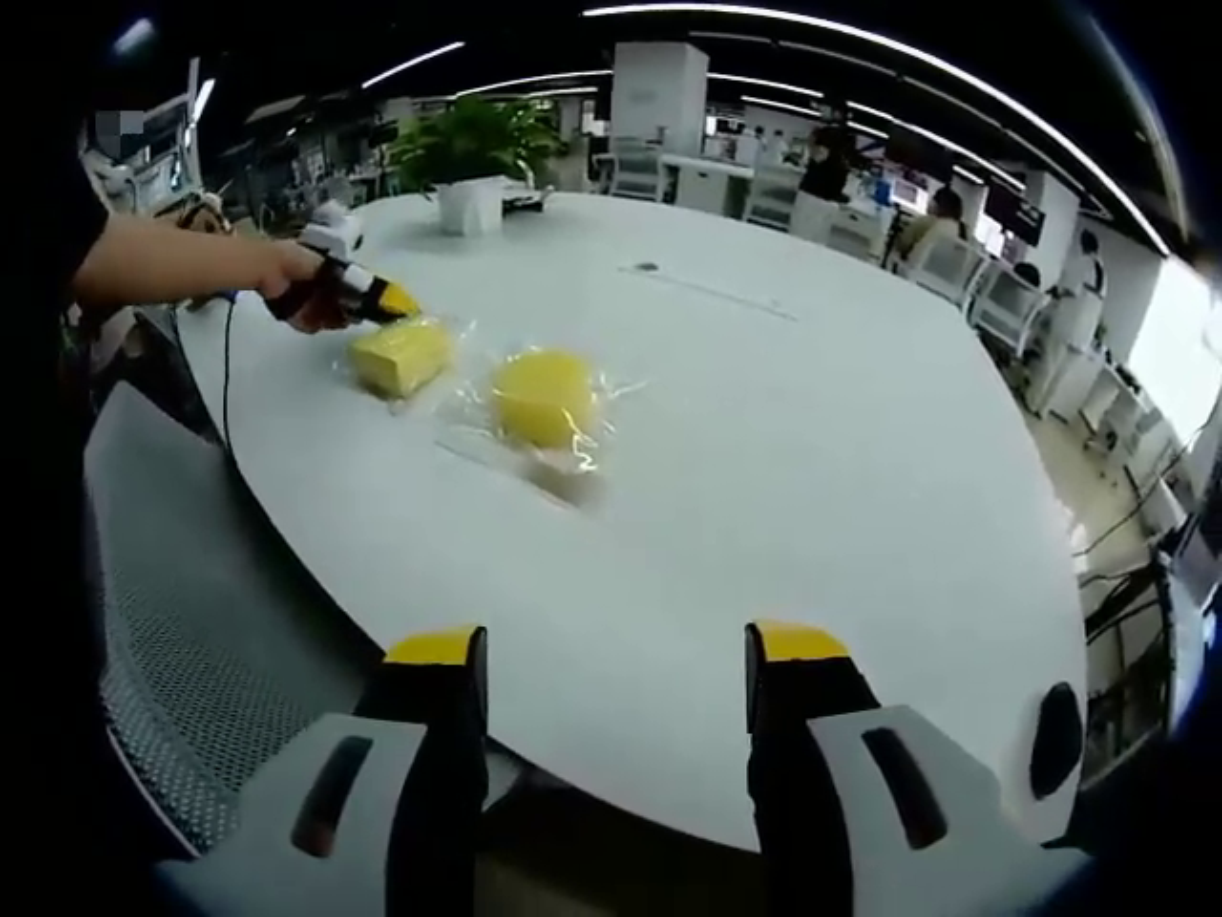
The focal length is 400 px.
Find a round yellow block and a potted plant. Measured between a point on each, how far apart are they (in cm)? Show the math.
Round yellow block: pixel (541, 390), depth ≈ 29.2 cm
Potted plant: pixel (461, 151), depth ≈ 58.8 cm
Difference in the image plane ≈ 59.5 cm
Depth difference = 58.8 − 29.2 = 29.6 cm
Total distance = √(difference in the image plane² + depth difference²) = √(59.5² + 29.6²) = 66.5 cm
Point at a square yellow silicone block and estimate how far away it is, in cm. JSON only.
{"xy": [396, 358], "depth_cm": 31.8}
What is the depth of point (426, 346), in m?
0.34
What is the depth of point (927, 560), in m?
0.24
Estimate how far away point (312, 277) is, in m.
0.32
